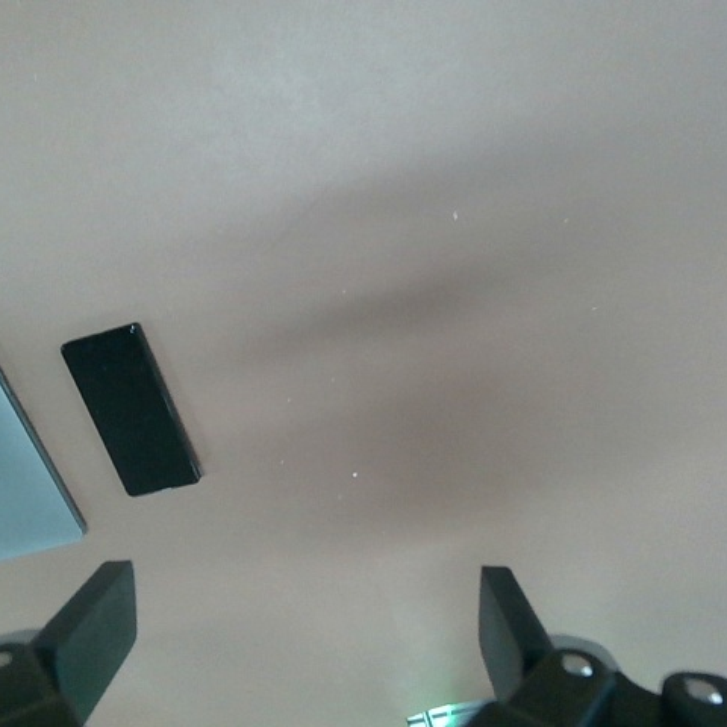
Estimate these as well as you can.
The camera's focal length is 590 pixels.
Please tell me the depth of the phone as seen from the camera. Report lengths in centimeters. The camera is 51.1 cm from the phone.
What does the phone measure lengthwise? Report lengths in centimeters. It comes to about 15.7 cm.
